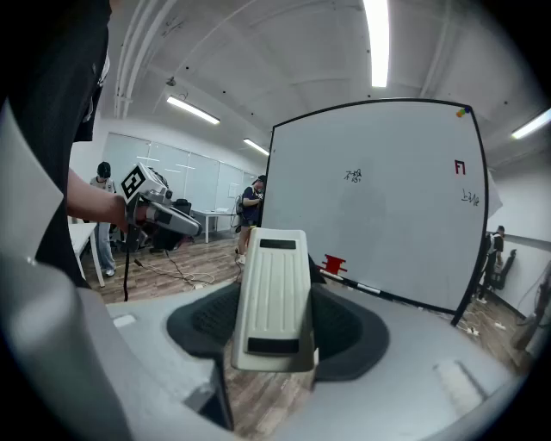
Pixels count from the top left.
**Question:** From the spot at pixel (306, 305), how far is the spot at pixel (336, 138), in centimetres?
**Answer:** Roughly 78.4 centimeters

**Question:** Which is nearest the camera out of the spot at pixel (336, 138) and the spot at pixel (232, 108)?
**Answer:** The spot at pixel (336, 138)

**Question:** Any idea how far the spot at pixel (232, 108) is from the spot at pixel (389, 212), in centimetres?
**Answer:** Roughly 457.5 centimeters

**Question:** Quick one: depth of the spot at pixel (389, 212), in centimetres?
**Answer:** Roughly 45.3 centimeters

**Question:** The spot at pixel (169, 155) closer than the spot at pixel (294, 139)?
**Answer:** Nope

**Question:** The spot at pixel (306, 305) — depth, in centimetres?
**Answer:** Roughly 8.2 centimeters

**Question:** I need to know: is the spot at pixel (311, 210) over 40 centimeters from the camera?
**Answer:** Yep

